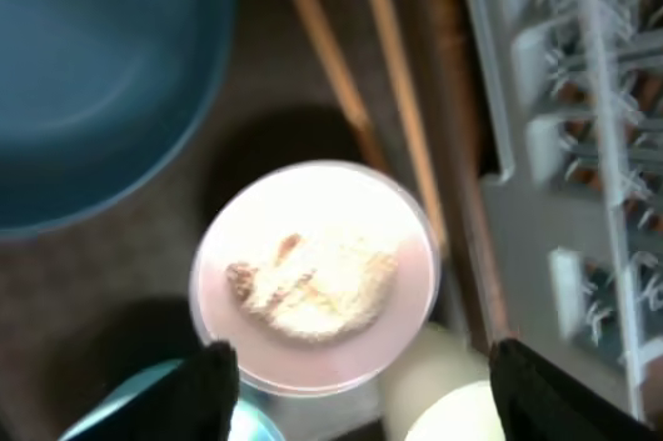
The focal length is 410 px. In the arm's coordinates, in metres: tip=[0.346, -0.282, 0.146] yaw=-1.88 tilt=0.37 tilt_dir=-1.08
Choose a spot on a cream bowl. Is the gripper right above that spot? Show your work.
Cream bowl: pixel (314, 280)
Going straight down, the gripper lands at: (292, 228)
Gap right in the image ≈ 0.012 m
Gap up in the image ≈ -0.032 m
Image right, in the arm's axes = (cos(yaw), sin(yaw)) = (cos(-1.88), sin(-1.88)) = (-0.304, -0.953)
Image up, in the arm's axes = (-sin(yaw), cos(yaw)) = (0.953, -0.304)
Move = gap right * image right + gap up * image up = 0.012 * (-0.304, -0.953) + (-0.032) * (0.953, -0.304) = (-0.034, -0.002) m
Goal = tip + move = (0.346, -0.282) + (-0.034, -0.002) = (0.312, -0.284) m
Distance to move = sqrt((-0.034)^2 + (-0.002)^2) = 0.034 m
Lined up (within 0.02 m)? 0.034 >= 0.02, so no
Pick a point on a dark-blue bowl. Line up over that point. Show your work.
Dark-blue bowl: pixel (71, 91)
Going straight down, the gripper lands at: (292, 228)
Gap right in the image ≈ -0.105 m
Gap up in the image ≈ 0.072 m
Image right, in the arm's axes = (cos(yaw), sin(yaw)) = (cos(-1.88), sin(-1.88)) = (-0.304, -0.953)
Image up, in the arm's axes = (-sin(yaw), cos(yaw)) = (0.953, -0.304)
Move = gap right * image right + gap up * image up = -0.105 * (-0.304, -0.953) + 0.072 * (0.953, -0.304) = (0.101, 0.078) m
Goal = tip + move = (0.346, -0.282) + (0.101, 0.078) = (0.447, -0.204) m
Distance to move = sqrt(0.101^2 + 0.078^2) = 0.128 m
Lined up before the move (within 0.02 m)? 0.128 >= 0.02, so no
